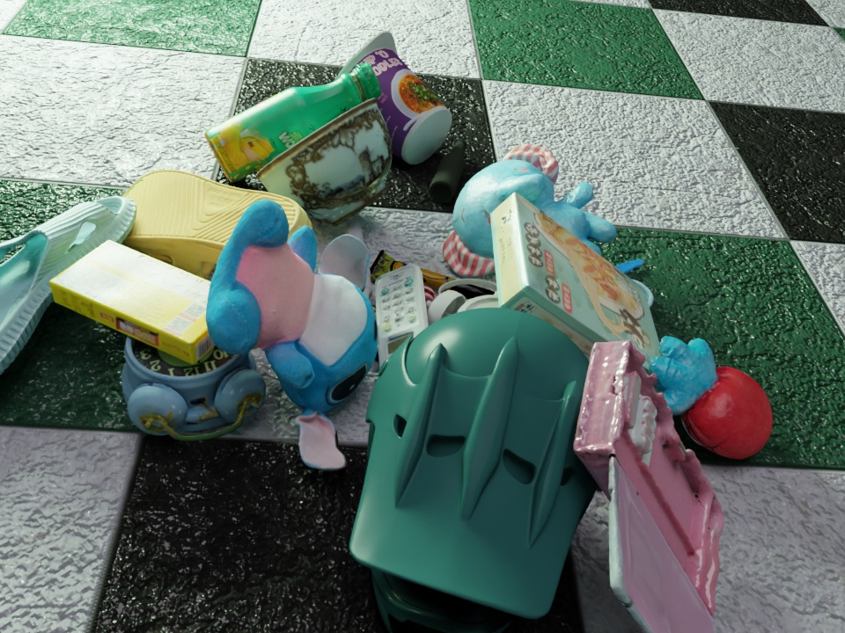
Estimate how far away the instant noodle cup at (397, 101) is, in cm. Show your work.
Edge pixels: (359, 50), (436, 151)
Actual span across the view ~ 16.0 cm
Span in the image = sqrt((436 - 359)**2 + (151 - 50)**2) = 127 px
Focal length ~ 810 px
Distance from the camera = focal length * actual span / span in the image = 810 * 16.0 / 127 = 102.0 cm
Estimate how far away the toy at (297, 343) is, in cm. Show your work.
Edge pixels: (309, 227), (309, 466)
Actual span across the view ~ 20.1 cm
Span in the image = 466 - 227 = 239 px
Distance from the camera = focal length * actual span / span in the image = 810 * 20.1 / 239 = 68.1 cm
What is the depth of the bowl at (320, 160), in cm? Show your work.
Edge pixels: (267, 191), (382, 116)
Actual span across the view ~ 15.2 cm
Span in the image = sqrt((382 - 267)**2 + (191 - 116)**2) = 137 px
Distance from the camera = focal length * actual span / span in the image = 810 * 15.2 / 137 = 89.9 cm
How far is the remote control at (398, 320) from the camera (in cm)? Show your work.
Edge pixels: (380, 276), (386, 360)
Actual span across the view ~ 8.1 cm
Span in the image = sqrt((386 - 380)**2 + (360 - 276)**2) = 84 px
Distance from the camera = focal length * actual span / span in the image = 810 * 8.1 / 84 = 78.1 cm
